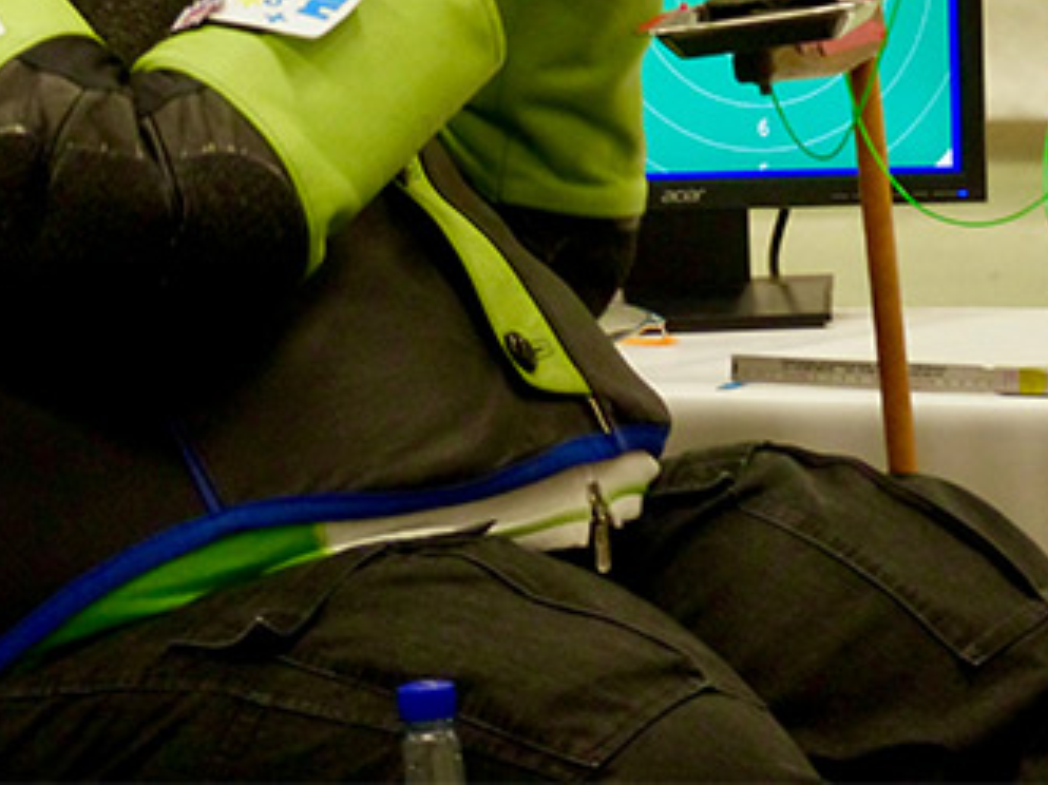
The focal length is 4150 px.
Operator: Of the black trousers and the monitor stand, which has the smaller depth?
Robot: The black trousers
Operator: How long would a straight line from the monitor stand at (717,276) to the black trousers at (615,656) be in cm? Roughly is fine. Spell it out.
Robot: Ninety-two centimetres
